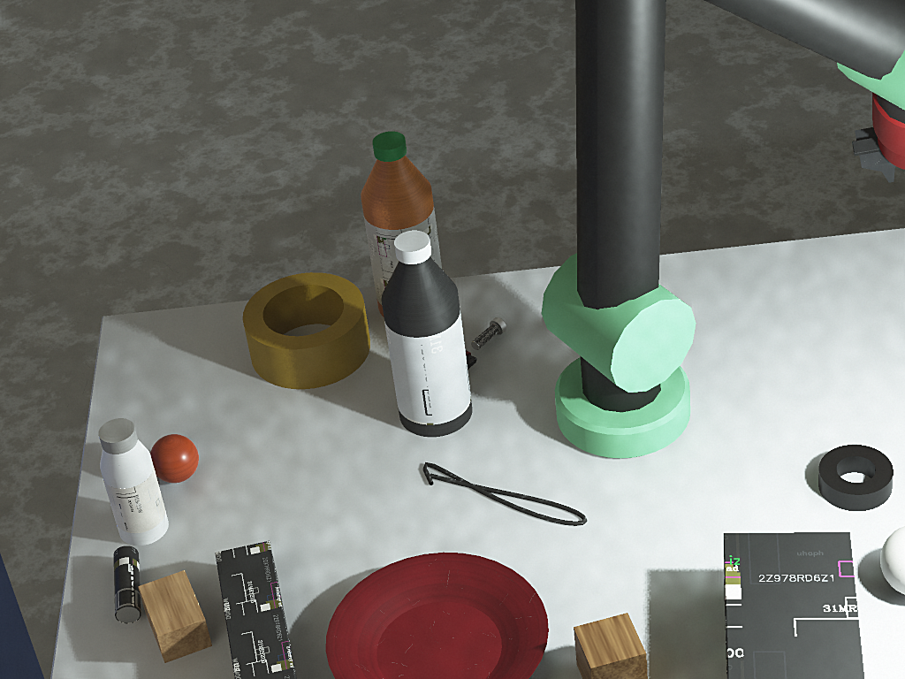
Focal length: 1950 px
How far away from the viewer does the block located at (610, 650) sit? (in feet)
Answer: ~4.8 ft
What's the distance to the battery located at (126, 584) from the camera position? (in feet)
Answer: ~5.2 ft
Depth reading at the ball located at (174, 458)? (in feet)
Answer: ~5.5 ft
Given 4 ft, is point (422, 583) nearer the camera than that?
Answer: no
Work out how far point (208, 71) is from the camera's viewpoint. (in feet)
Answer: ~12.2 ft
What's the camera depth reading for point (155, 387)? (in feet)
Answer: ~6.0 ft
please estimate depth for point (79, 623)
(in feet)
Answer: ~5.2 ft
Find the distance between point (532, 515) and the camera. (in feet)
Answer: ~5.4 ft
